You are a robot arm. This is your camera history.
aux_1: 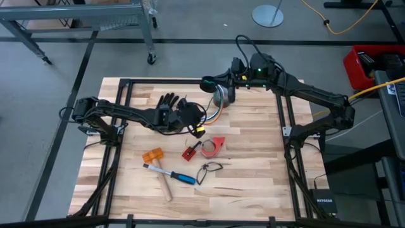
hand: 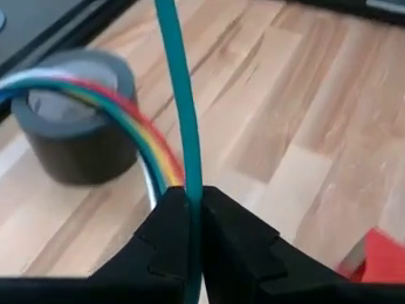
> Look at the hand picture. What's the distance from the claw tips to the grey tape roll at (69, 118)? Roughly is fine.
212 millimeters.
